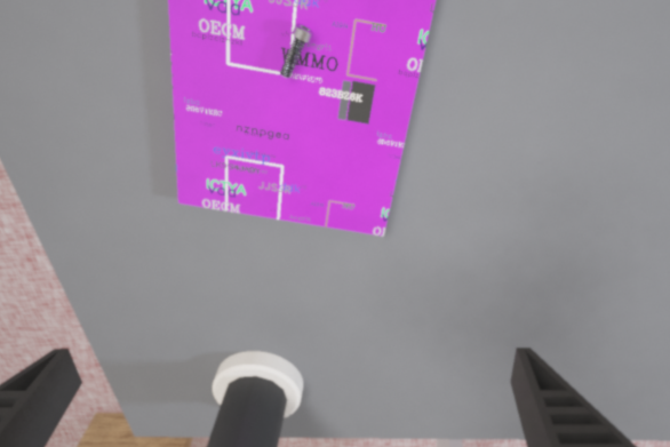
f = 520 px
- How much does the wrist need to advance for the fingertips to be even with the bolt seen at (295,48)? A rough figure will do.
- About 26 cm.
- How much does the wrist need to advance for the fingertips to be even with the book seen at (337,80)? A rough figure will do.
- About 27 cm.
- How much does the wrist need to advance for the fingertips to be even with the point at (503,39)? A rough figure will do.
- About 28 cm.
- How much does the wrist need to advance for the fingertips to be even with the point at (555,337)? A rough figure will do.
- About 29 cm.
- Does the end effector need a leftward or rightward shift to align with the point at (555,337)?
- Right.
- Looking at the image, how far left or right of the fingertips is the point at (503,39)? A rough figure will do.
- 10 cm to the right.
